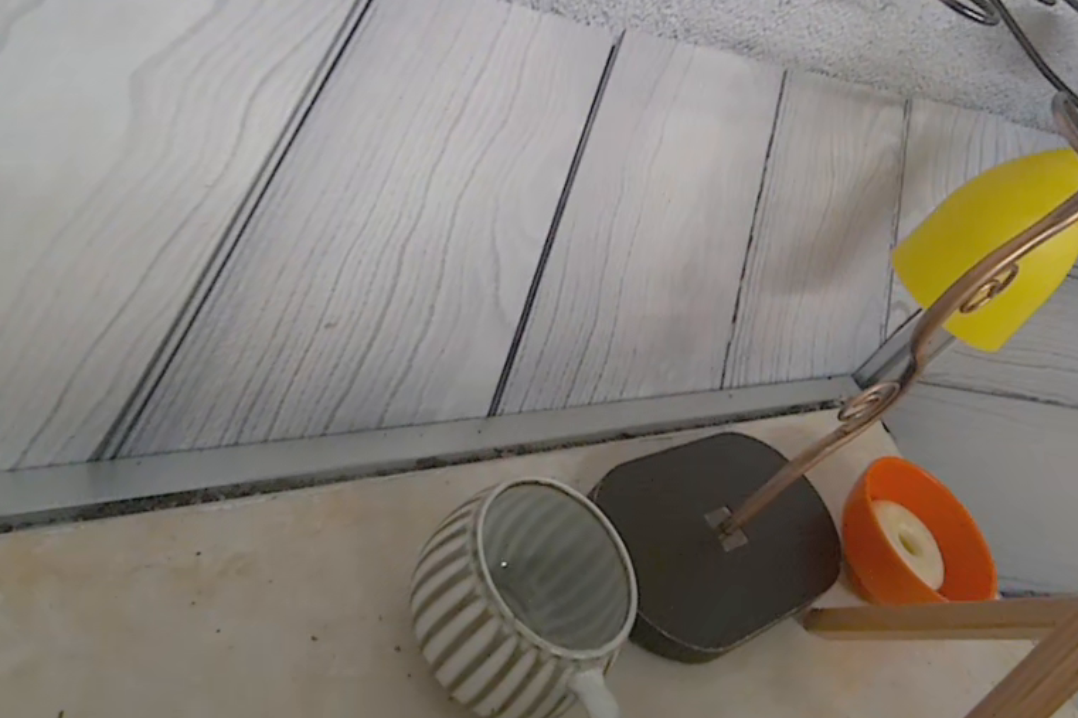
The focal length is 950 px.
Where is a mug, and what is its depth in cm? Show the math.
Location: (526, 578)
Endpoints: (413, 613), (626, 634)
Apparent size = √((626 - 413)² + (634 - 613)²) = 214 px
True size ≈ 9.6 cm
Depth = focal length × true size / apparent size = 950 × 9.6 / 214 = 42.6 cm
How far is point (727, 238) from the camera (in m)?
0.57
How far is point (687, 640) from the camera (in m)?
0.52
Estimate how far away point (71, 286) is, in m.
0.36
